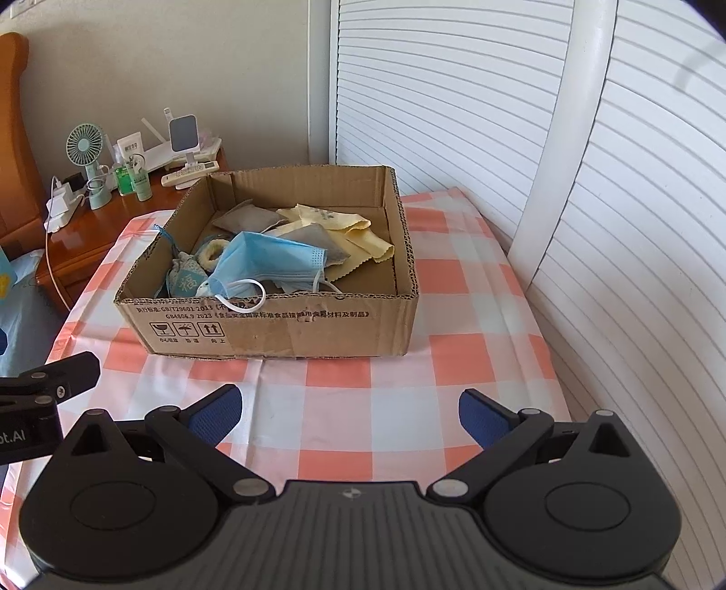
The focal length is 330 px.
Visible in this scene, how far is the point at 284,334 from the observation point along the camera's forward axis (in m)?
0.267

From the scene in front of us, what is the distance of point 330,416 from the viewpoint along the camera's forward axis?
263mm

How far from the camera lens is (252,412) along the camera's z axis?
0.262 meters

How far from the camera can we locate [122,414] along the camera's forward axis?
0.822 feet

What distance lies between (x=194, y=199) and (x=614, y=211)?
0.479 metres

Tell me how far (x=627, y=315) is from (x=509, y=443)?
1.054 ft

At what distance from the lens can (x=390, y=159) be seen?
2.278 feet

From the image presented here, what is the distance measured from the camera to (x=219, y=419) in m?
0.110

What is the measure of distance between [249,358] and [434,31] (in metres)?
0.572

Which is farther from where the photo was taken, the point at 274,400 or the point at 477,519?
the point at 274,400

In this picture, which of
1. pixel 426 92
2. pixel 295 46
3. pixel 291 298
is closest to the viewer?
pixel 291 298

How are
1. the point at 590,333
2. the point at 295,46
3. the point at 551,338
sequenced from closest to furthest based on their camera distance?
the point at 590,333 → the point at 551,338 → the point at 295,46

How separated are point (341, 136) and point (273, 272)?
0.750 m

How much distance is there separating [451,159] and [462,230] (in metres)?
0.169

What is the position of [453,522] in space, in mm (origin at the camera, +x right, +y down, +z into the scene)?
(17, 35, 47)

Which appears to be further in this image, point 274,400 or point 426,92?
point 426,92

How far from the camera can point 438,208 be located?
470mm

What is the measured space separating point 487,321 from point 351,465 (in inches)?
7.77

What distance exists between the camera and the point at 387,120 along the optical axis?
0.648 metres

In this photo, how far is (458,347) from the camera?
1.008 feet

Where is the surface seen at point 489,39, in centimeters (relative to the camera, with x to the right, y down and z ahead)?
(19.2, -37.8, 32.7)

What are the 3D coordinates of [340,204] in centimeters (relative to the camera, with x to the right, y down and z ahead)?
(-1.6, -14.7, 44.7)

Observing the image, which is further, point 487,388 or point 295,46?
point 295,46
